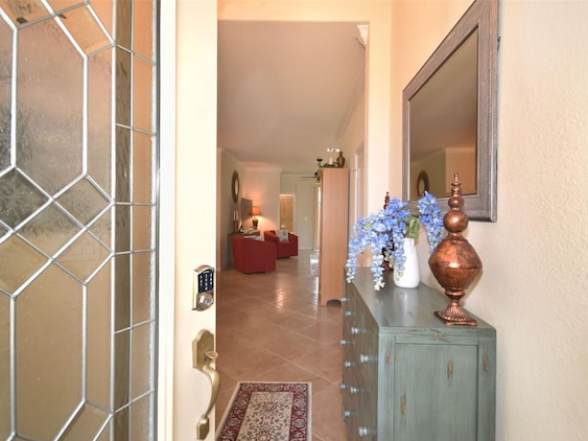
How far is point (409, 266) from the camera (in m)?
1.36
